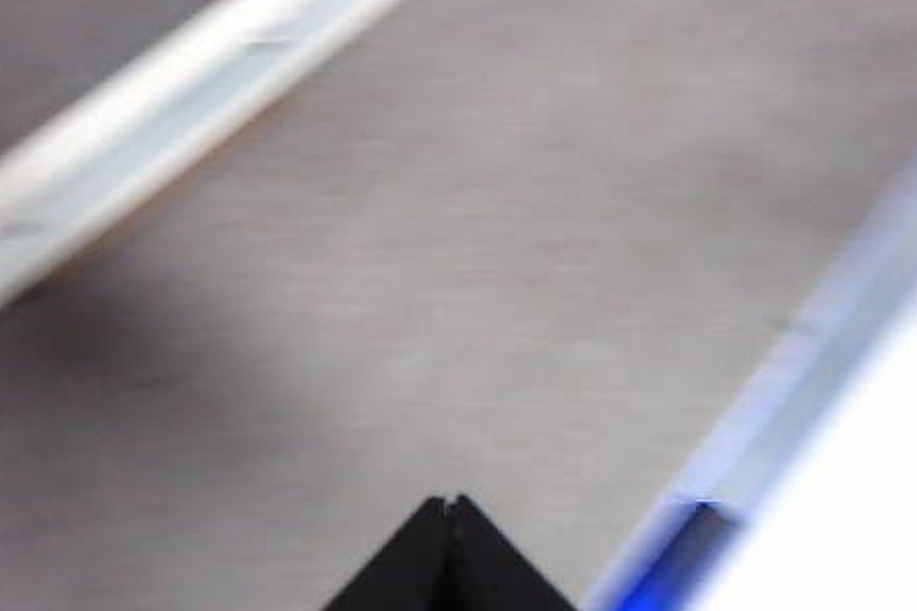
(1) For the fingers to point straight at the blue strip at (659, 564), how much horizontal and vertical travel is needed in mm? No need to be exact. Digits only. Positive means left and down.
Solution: -83, 143
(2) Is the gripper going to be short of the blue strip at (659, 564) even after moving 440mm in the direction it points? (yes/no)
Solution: No.
